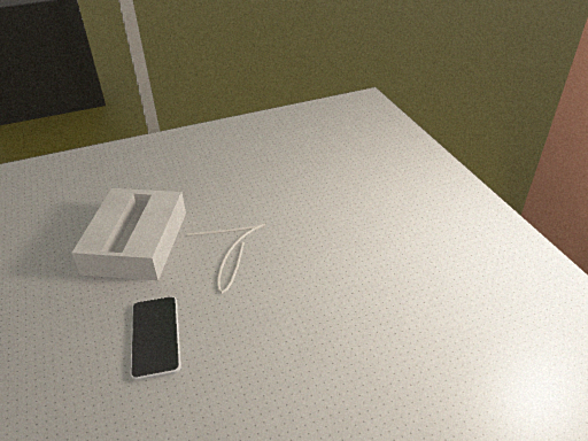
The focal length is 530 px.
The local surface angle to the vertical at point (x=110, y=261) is 2°.
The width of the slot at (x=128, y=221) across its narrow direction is 3.7 cm.
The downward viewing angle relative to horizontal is 40°.
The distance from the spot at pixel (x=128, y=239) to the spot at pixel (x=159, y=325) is 21.3 cm.
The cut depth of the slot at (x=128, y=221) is 3.4 cm.
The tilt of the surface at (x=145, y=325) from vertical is 90°.
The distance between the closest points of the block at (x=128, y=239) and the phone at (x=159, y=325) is 4.8 cm.
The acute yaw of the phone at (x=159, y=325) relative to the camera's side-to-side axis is 78°.
